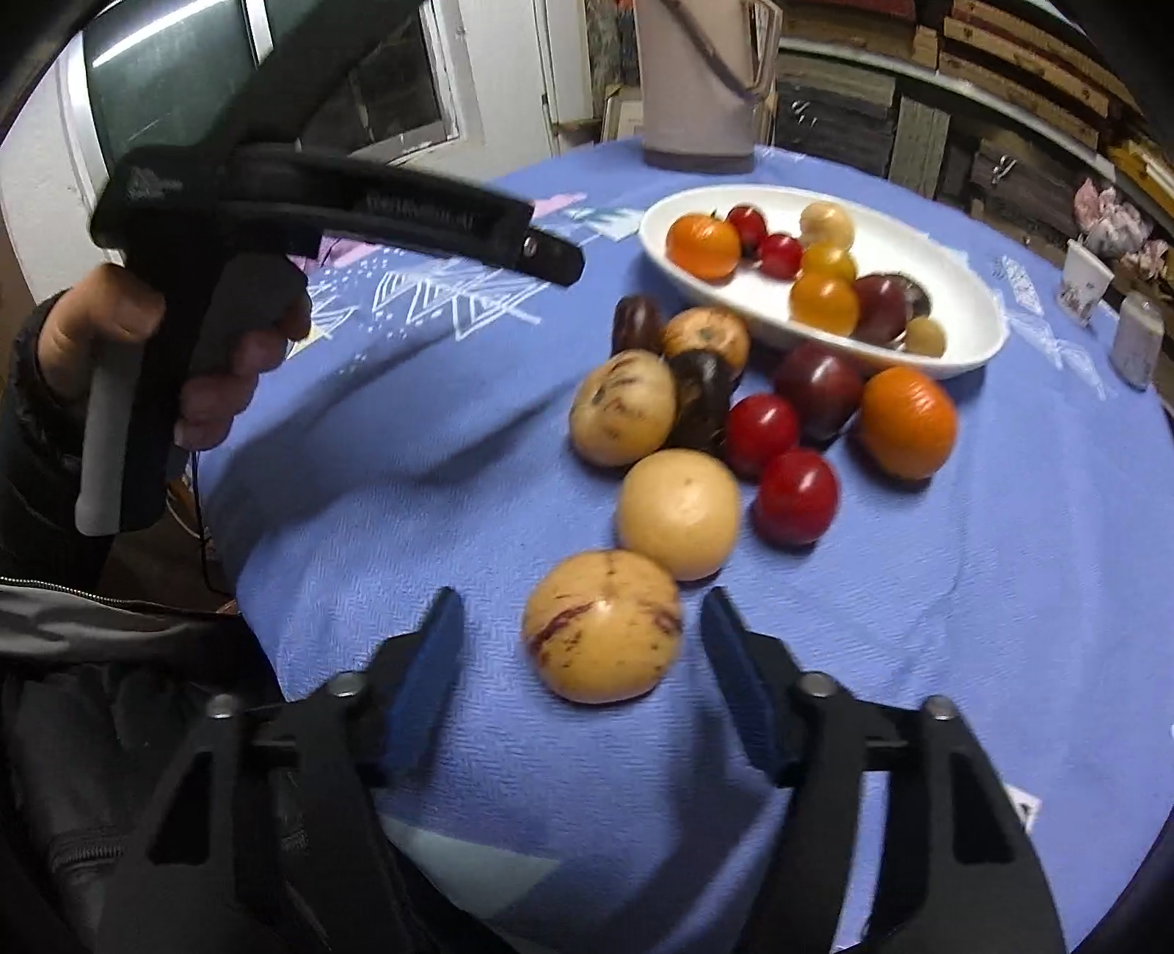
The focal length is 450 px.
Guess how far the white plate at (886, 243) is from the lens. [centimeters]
~27.4 centimeters

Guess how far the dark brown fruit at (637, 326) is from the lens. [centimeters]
~18.0 centimeters

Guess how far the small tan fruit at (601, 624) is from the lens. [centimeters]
~10.7 centimeters

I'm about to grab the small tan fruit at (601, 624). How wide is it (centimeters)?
~4.2 centimeters

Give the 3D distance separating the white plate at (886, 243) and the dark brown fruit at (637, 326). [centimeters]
~28.6 centimeters

